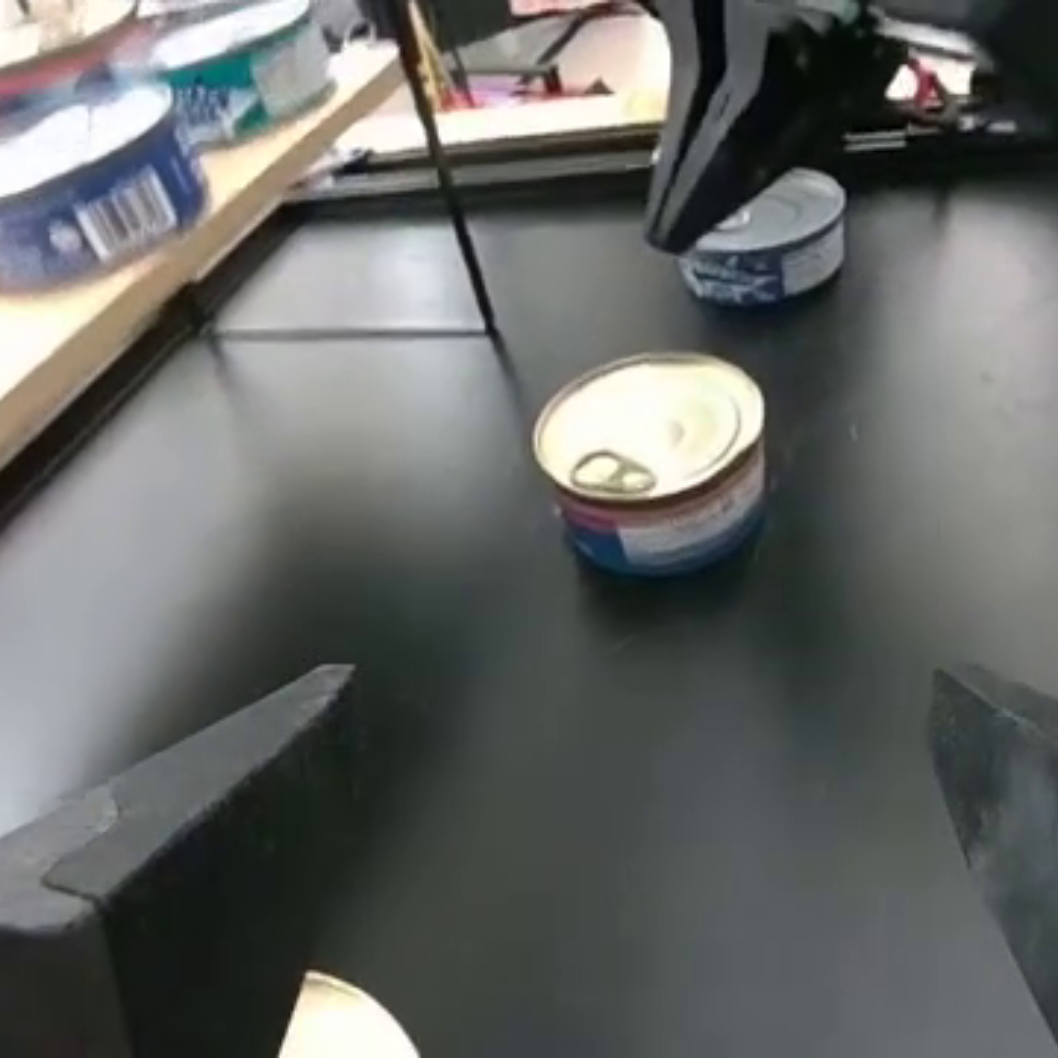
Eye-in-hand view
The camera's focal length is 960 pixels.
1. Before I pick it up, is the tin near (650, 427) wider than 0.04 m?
yes
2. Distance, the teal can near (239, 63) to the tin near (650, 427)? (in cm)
about 20.6 cm
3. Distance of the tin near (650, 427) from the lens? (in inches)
about 13.8 in
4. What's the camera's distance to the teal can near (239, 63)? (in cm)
about 35.3 cm
